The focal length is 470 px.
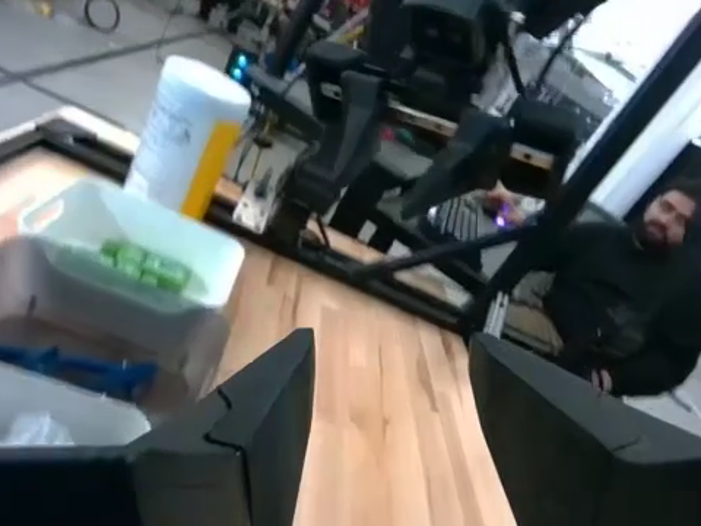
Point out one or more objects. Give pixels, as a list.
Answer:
- person (638,292)

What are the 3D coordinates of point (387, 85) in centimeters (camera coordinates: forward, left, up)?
(32.0, -2.5, 12.0)

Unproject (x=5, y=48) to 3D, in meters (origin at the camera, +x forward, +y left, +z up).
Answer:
(2.748, 2.023, 1.252)

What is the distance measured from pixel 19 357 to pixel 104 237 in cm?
19.6

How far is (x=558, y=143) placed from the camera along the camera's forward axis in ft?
0.90

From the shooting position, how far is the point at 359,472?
474 millimetres

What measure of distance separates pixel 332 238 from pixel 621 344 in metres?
0.64

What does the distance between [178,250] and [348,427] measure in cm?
28.0

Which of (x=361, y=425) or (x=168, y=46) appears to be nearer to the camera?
(x=361, y=425)

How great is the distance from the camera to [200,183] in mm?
587

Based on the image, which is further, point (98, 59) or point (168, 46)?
point (168, 46)

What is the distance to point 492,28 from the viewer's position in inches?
10.81

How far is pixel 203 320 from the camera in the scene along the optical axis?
17.37 inches

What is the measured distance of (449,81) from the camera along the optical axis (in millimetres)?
307

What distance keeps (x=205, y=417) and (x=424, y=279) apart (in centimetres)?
88.1

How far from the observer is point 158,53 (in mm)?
3932

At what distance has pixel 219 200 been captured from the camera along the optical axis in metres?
0.77
